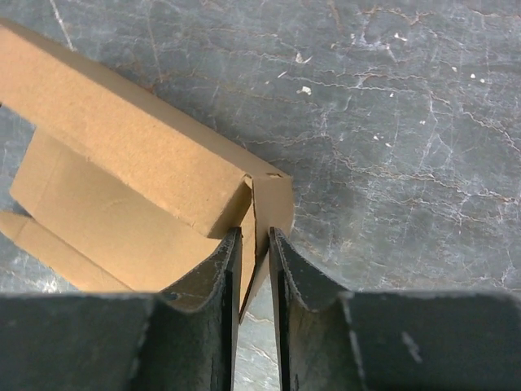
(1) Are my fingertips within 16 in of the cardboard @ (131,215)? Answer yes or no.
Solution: yes
